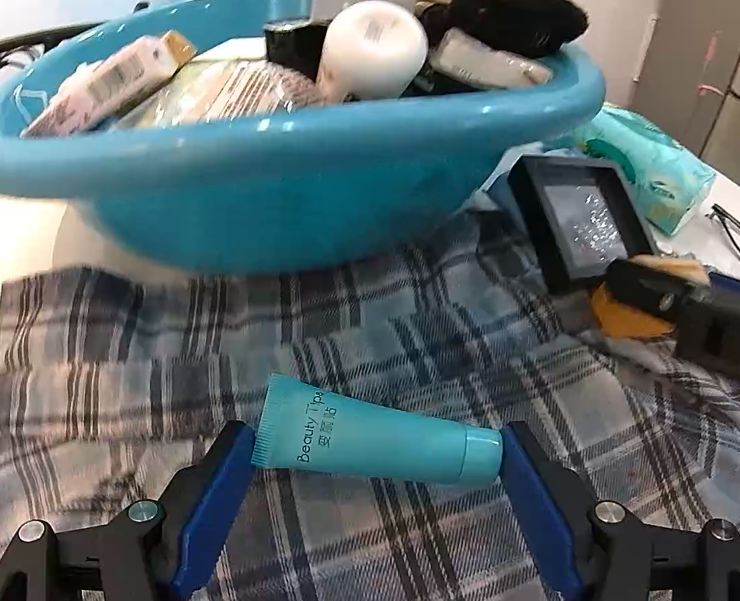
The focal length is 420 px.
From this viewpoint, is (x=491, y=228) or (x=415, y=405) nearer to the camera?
(x=415, y=405)

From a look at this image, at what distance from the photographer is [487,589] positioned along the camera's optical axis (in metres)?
0.105

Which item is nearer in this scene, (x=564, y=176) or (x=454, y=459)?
(x=454, y=459)

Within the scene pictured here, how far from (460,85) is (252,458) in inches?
6.78

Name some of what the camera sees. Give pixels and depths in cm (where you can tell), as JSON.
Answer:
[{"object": "blue basin", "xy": [282, 183]}, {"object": "teal tube", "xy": [377, 436], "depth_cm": 10.8}]

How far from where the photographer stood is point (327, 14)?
0.158m

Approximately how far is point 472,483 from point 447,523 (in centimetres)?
2.4

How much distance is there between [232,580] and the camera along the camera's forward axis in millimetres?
102

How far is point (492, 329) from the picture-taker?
0.551 ft

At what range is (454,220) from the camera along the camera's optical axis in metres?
0.197

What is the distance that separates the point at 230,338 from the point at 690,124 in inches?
65.38

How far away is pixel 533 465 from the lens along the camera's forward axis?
0.286 feet

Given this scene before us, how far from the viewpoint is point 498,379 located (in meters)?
0.156

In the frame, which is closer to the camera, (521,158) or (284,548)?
(284,548)

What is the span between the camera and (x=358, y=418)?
110 mm

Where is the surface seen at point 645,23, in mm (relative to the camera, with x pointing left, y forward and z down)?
(-1087, 1133, -1124)

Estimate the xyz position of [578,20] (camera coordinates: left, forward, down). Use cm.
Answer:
(-10.3, 15.7, -14.2)

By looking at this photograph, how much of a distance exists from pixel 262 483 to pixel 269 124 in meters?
0.107
